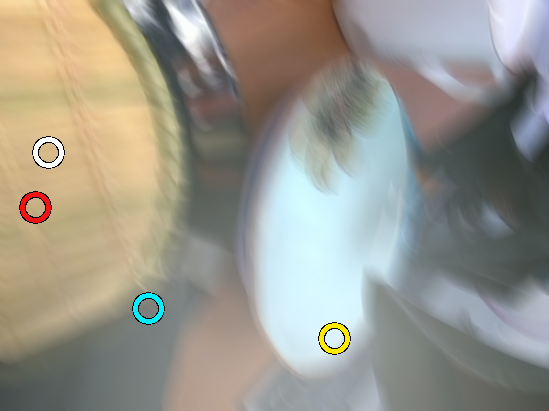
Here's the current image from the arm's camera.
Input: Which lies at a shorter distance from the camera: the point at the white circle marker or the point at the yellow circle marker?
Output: point at the white circle marker
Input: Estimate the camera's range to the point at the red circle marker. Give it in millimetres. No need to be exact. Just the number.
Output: 150
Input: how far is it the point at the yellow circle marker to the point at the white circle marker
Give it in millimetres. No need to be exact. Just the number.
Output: 203
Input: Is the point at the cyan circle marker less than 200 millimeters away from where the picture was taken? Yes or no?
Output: Yes
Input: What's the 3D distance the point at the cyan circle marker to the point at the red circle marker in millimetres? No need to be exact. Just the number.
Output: 74
